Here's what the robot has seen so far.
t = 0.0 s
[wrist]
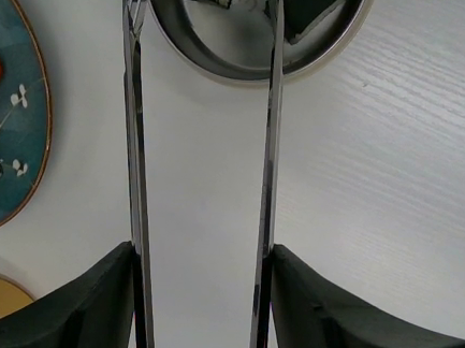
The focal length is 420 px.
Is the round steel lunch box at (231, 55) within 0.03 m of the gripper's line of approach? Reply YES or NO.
YES.
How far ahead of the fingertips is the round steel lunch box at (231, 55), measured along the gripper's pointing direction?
Approx. 0.148 m.
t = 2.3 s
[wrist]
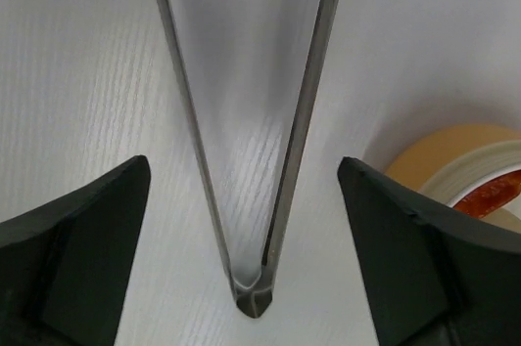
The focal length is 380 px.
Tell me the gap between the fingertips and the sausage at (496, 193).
Approx. 0.126 m.
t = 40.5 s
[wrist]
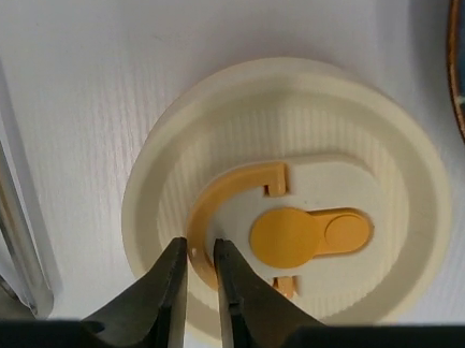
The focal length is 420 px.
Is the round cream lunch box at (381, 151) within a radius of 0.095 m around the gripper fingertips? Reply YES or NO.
YES.
